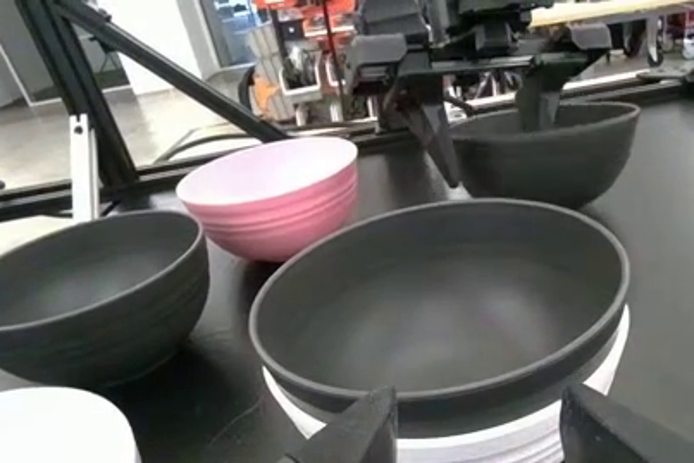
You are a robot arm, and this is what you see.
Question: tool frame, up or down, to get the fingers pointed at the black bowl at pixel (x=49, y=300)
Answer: Down.

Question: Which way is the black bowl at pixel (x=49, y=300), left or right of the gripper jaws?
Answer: Left.

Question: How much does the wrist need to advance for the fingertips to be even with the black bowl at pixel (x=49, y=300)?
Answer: Around 26.8cm.

